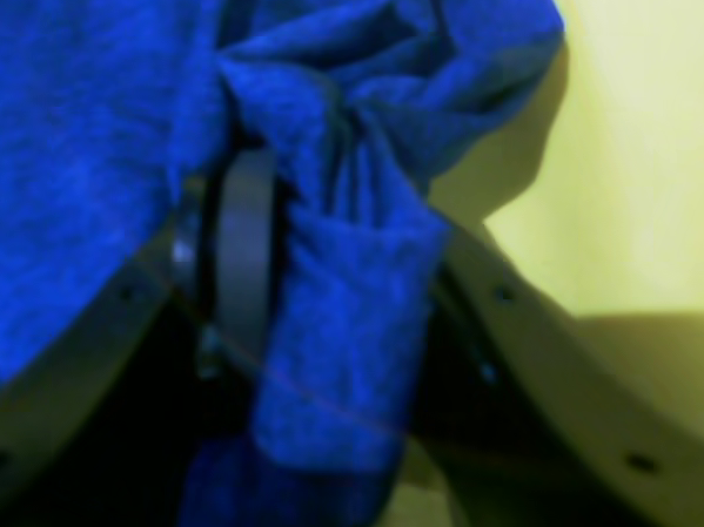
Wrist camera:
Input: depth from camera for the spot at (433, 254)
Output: About 9.1 centimeters
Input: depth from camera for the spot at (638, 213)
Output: About 13.6 centimeters
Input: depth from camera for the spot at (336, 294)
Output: About 9.0 centimeters
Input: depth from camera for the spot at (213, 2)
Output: About 12.1 centimeters
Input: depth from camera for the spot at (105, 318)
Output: About 8.3 centimeters
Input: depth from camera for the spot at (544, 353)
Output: About 7.4 centimeters
